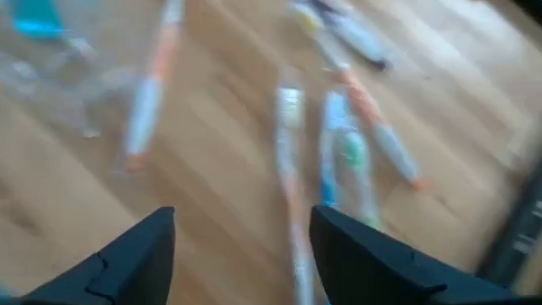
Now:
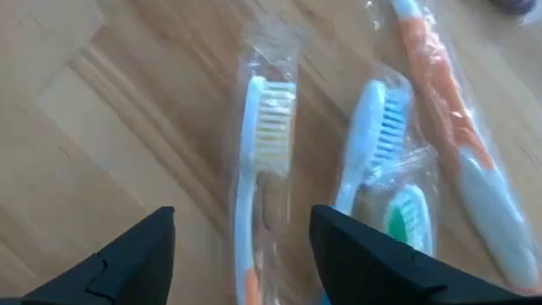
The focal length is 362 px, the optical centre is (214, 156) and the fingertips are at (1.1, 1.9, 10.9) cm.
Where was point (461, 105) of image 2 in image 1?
[368, 99]
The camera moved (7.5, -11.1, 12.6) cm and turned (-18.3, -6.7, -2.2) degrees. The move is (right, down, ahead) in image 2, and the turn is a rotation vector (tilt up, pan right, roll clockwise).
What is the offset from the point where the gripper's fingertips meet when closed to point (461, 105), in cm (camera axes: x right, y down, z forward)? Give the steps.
Match in image 1: (368, 99)
Lens distortion: small
Corrected for the turn = (368, 99) rotated by (18.3, 6.7, 2.2) degrees = (447, -31)
Shift in y = -31 - 105 = -136 px
Pixels from centre = -31 - 156 = -187 px
Depth = (focal length · move down - pixels from centre · move ahead) / shift = (362 · (-11.1) - (-187) · 12.6) / (-136) = (-4018.2 - (-2356.2)) / (-136) = -1662 / (-136) = 12.2 cm
Right of the camera = (x - centre x) · depth / focal length = (461 - 214) · 12.2 / 362 = 8.3 cm
Down from the camera = (y - centre y) · depth / focal length = (105 - 156) · 12.2 / 362 = -1.7 cm
Offset = (right, down, depth) - fingertips = (8.3, -1.7, 12.2) - (1.1, 1.9, 10.9) = (7.2, -3.6, 1.3) cm
Would the fingertips close on that exact spot? no
